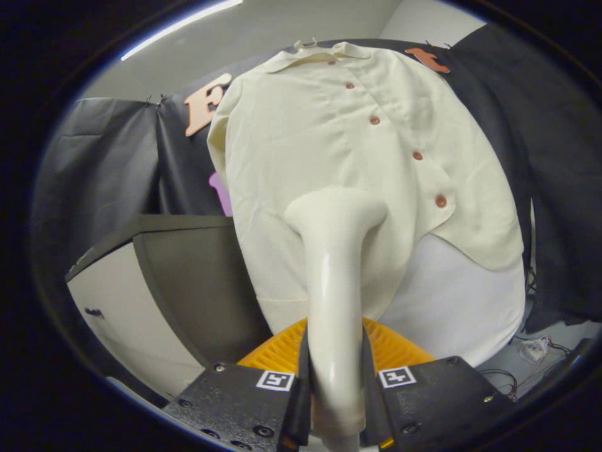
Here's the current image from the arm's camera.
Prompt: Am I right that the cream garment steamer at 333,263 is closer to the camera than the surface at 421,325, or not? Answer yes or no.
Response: Yes

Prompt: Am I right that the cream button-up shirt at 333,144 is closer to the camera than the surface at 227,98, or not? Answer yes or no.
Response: Yes

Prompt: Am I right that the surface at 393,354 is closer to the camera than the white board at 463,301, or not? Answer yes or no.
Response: Yes

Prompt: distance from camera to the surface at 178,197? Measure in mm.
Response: 700

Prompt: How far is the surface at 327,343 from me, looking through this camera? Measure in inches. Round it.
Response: 4

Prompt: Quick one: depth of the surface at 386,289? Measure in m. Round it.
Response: 0.22

